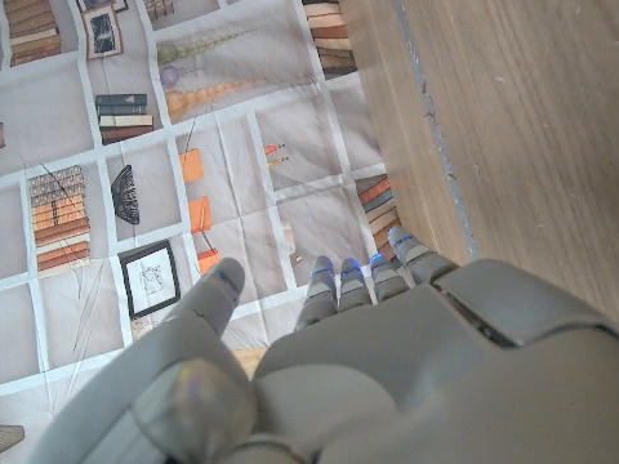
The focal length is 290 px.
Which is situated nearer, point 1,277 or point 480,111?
point 480,111

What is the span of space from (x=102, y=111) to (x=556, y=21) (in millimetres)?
725

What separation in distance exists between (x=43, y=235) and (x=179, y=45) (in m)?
0.42

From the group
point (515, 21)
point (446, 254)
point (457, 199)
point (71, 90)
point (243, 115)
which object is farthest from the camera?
point (71, 90)

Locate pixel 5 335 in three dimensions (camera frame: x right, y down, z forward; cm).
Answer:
(-52.9, 16.9, 57.1)

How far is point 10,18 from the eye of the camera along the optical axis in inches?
27.15

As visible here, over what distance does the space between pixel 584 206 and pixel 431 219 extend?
8.48 inches

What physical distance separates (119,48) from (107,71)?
0.05m

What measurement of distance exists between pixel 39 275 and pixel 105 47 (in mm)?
428

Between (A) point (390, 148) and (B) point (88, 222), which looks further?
(B) point (88, 222)

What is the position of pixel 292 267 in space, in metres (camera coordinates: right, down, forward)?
(-0.027, 0.057, 0.506)

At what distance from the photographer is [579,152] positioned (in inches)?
4.62

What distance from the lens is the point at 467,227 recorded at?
0.24m

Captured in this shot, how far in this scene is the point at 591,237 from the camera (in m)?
0.12

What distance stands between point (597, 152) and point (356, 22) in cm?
45.8

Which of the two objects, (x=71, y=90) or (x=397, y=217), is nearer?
(x=397, y=217)

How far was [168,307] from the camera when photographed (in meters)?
0.53

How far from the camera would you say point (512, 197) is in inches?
6.75

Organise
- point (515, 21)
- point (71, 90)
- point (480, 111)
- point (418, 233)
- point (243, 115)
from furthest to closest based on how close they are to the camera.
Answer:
point (71, 90) > point (243, 115) > point (418, 233) > point (480, 111) > point (515, 21)

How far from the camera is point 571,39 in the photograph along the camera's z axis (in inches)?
4.32

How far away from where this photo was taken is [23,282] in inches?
22.93

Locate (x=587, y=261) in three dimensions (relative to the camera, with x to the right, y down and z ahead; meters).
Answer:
(0.135, 0.013, 0.125)

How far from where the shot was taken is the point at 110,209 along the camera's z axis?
583mm
